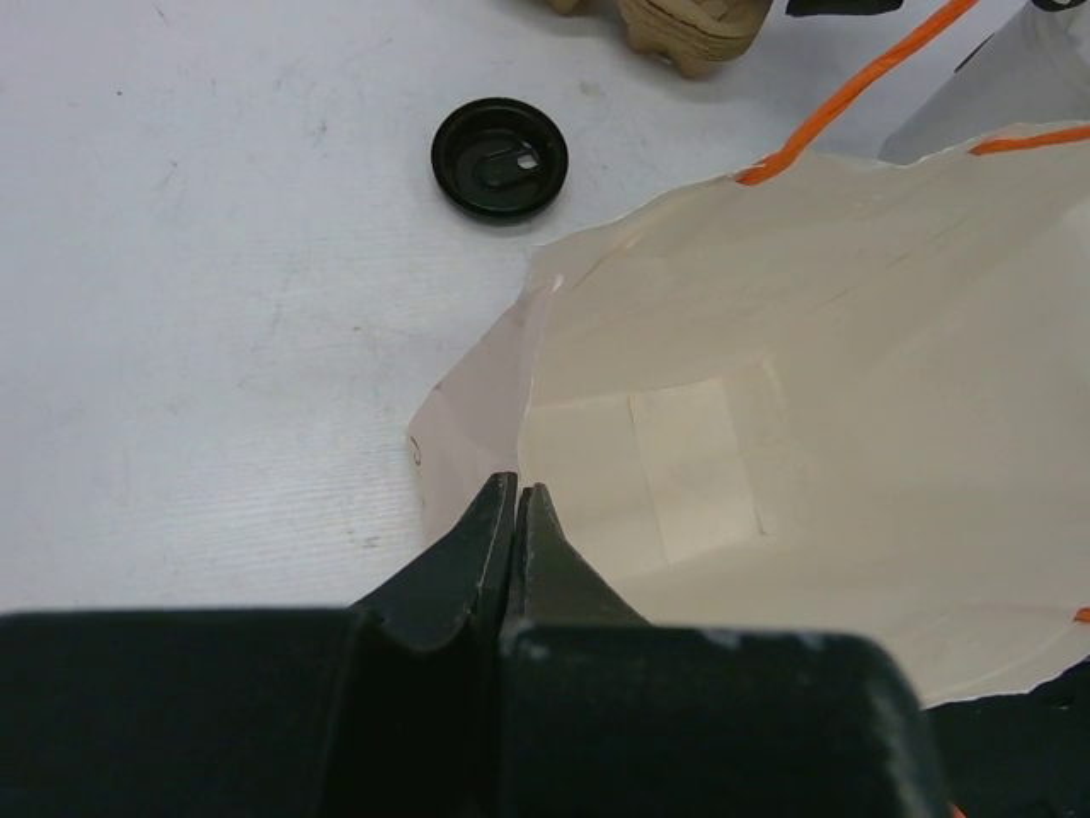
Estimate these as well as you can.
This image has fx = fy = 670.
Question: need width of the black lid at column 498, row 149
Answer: Approx. 90 millimetres

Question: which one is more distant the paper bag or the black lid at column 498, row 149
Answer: The black lid

